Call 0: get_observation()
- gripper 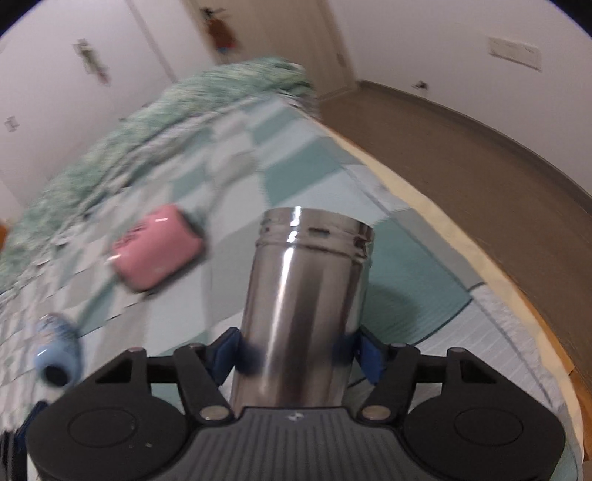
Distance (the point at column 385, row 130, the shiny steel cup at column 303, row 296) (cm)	147.1
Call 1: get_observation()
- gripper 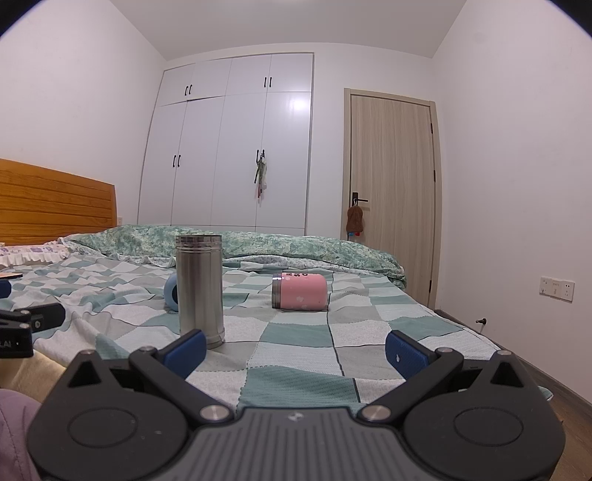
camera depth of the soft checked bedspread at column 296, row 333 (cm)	41.0
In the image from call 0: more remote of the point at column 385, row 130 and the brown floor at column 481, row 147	point at column 385, row 130
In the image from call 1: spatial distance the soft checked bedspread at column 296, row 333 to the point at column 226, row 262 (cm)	78.8
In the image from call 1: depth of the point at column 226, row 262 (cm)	113.2
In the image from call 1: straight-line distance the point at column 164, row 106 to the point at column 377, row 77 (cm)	226.5
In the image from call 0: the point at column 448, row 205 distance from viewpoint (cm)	85.3
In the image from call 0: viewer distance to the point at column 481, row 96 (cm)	85.2
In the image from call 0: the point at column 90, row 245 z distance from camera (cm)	52.2
